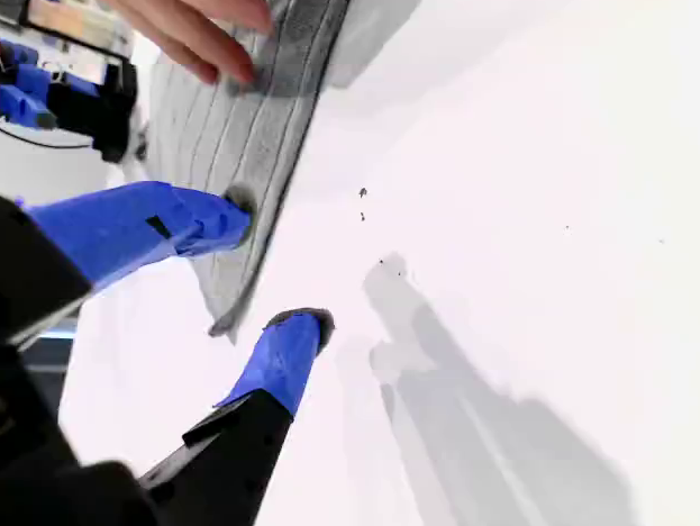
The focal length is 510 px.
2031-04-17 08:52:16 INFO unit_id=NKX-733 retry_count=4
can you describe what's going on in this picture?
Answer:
a robot gripper with blue-wrapped fingers is working over a white surface, next to a grey striped cloth. a person's hand is reaching in at the top, and part of another blue and black machine shows in the upper left. there are shadows and a few small dark specks on the white surface.
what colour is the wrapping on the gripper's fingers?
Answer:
it's blue.
At what distance from the camera does pixel (373, 344) appear? Answer in a sentence.
Answer:
The camera is 6.3in from pixel (373, 344).
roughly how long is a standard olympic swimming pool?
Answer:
50 metres
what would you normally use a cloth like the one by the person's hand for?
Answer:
it's normally used for drying or wiping things.
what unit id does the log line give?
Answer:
NKX-733
